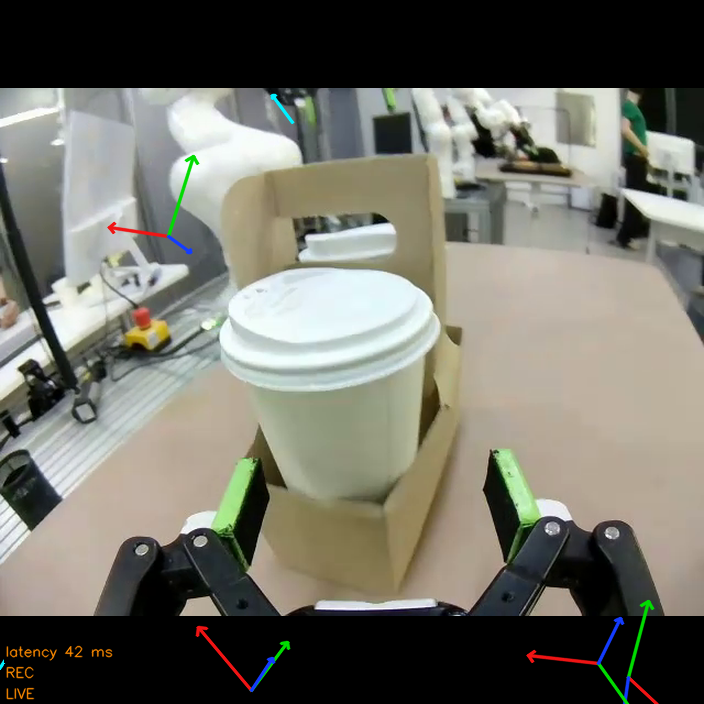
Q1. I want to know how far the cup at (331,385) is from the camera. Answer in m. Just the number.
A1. 0.133

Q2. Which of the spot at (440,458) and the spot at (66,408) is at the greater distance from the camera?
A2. spot at (66,408)

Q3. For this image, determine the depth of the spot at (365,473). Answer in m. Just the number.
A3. 0.168

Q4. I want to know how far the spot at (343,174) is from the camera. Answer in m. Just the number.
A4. 0.173

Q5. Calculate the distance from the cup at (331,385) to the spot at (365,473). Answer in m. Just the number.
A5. 0.055

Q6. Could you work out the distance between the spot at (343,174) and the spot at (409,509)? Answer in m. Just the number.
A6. 0.169

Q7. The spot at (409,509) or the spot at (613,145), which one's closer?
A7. spot at (409,509)

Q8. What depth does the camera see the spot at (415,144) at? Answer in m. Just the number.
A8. 2.495

